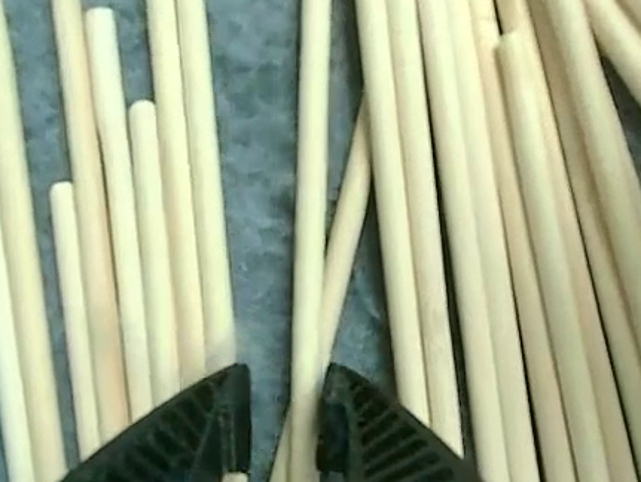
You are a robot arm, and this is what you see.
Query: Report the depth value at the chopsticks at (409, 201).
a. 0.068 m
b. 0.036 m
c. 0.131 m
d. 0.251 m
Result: c
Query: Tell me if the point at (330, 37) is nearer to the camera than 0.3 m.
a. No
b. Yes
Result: b
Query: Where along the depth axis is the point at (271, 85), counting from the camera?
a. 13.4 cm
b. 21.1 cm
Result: a
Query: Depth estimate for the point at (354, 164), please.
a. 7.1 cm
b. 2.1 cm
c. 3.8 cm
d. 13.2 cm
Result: d
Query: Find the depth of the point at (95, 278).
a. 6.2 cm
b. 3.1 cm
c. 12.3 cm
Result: c
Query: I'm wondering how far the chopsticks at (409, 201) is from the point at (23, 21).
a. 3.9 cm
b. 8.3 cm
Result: b
